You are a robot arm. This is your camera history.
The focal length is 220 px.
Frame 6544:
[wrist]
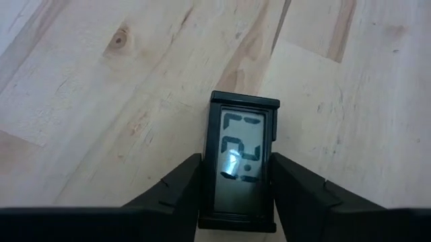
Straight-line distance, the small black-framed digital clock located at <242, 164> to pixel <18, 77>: 12 cm.
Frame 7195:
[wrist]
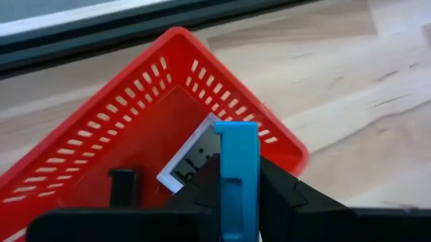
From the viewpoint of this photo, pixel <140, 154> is 17 cm away.
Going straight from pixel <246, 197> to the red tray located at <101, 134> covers 11 cm.
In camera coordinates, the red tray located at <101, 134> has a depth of 14 cm.
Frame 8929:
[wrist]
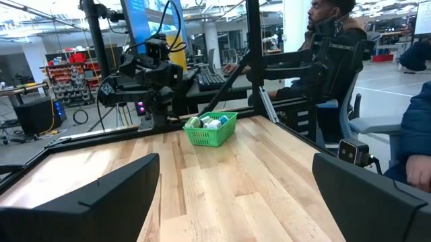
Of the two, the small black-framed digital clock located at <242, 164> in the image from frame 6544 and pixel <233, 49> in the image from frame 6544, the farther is pixel <233, 49> in the image from frame 6544.
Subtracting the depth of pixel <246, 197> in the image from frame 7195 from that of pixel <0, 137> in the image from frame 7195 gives 8 cm.
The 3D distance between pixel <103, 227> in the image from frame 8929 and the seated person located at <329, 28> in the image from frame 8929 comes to 94 cm.
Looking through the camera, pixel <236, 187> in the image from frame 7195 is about 8 cm away.
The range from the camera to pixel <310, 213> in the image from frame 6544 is 7 cm.
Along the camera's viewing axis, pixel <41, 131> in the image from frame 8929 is 367 cm out.
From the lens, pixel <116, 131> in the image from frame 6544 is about 11 cm away.
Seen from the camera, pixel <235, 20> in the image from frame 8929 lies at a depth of 424 cm.
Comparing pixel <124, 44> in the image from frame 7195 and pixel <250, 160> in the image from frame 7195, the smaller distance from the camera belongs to pixel <250, 160> in the image from frame 7195.
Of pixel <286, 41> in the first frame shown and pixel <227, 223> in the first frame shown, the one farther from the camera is pixel <286, 41> in the first frame shown.
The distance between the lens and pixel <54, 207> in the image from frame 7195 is 15 cm.
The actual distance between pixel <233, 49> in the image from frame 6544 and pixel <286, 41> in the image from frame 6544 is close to 3 cm.
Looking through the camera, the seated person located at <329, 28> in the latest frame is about 79 cm away.
